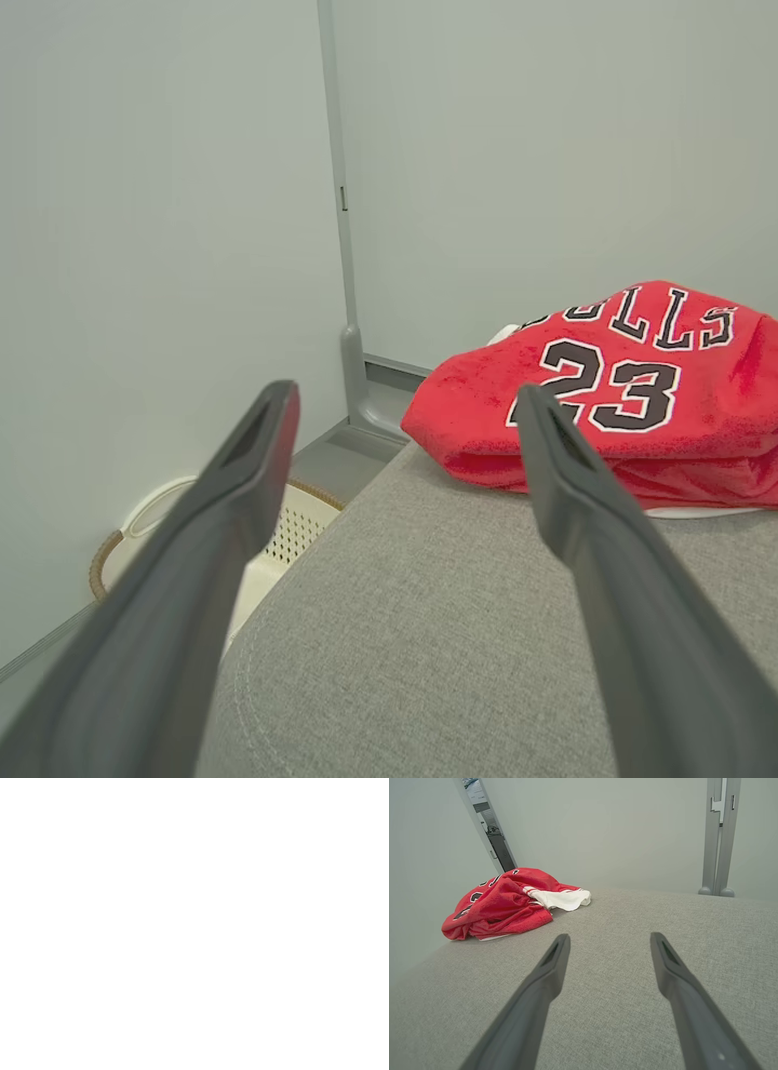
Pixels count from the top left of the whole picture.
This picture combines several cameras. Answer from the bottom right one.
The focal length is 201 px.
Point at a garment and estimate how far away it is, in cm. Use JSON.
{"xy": [505, 903], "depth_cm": 35.7}
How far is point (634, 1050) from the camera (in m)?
0.170
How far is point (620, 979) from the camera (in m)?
0.234
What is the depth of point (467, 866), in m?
0.781
